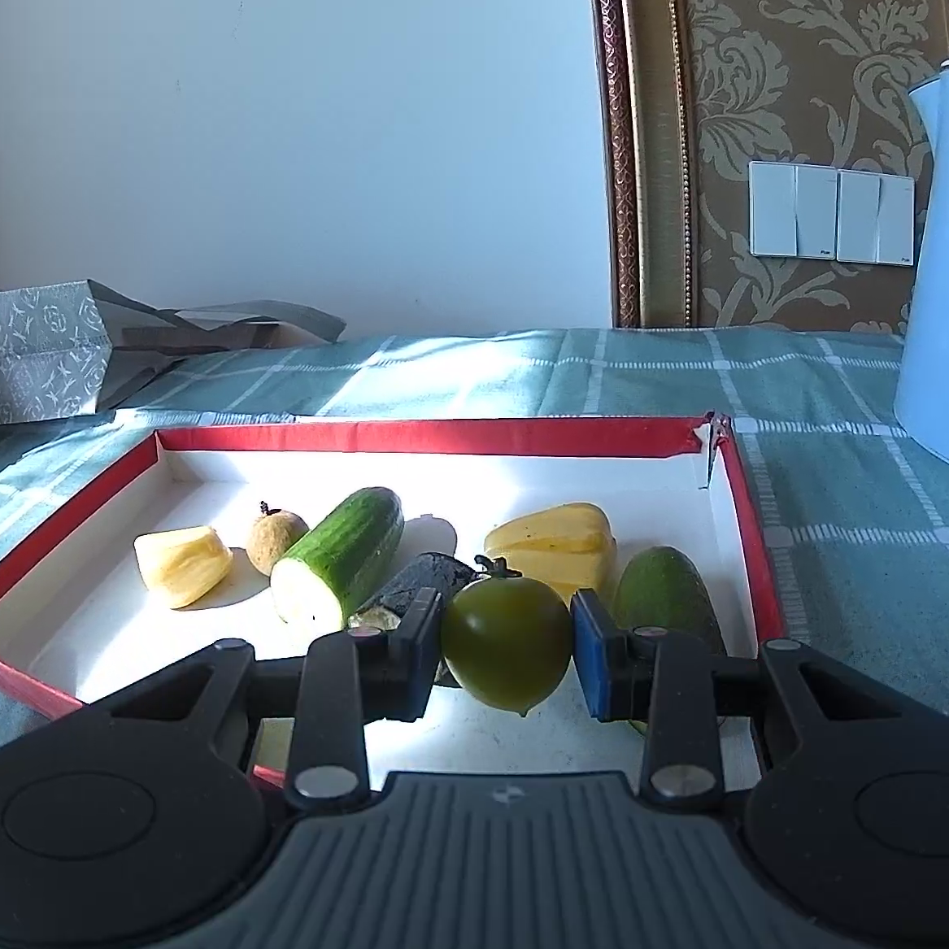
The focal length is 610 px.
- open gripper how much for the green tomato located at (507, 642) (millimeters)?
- 30 millimeters
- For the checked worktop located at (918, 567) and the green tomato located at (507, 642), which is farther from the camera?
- the checked worktop
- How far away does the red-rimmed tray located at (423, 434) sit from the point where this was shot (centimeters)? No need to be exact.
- 30 centimeters
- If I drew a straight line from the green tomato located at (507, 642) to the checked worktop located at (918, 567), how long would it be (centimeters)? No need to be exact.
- 19 centimeters
